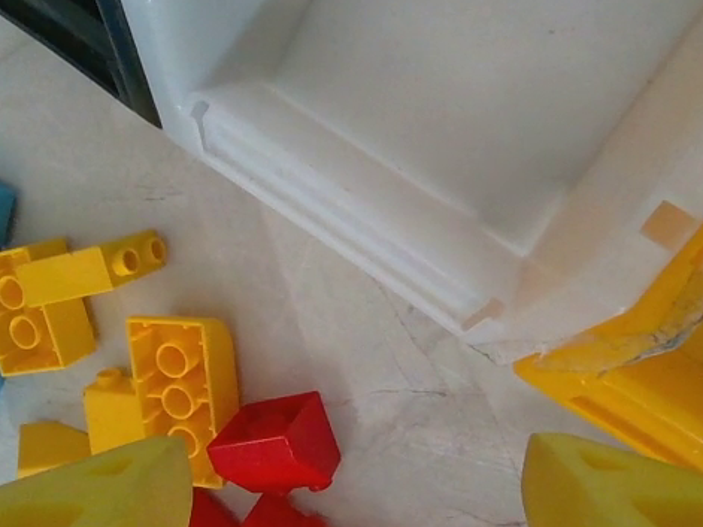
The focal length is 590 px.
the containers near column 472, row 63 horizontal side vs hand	right
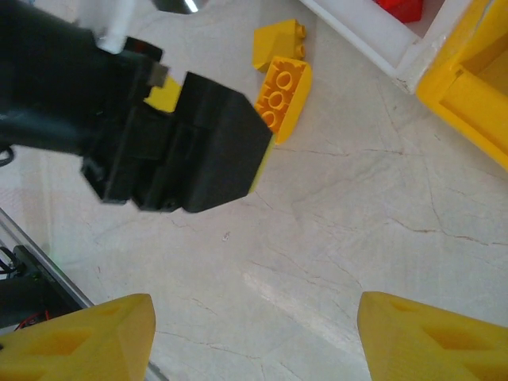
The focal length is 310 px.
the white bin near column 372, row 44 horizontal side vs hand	right
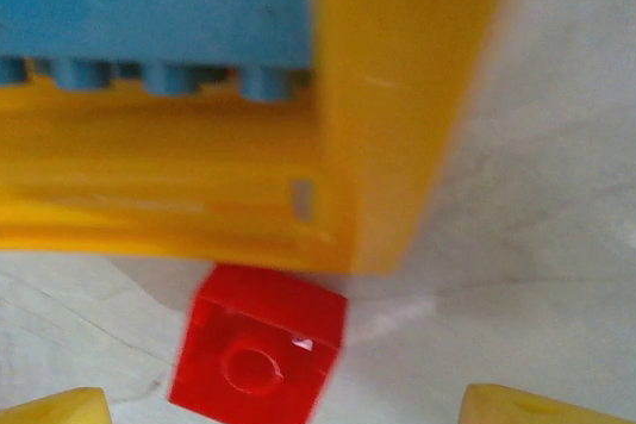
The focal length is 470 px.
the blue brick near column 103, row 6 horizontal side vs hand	left
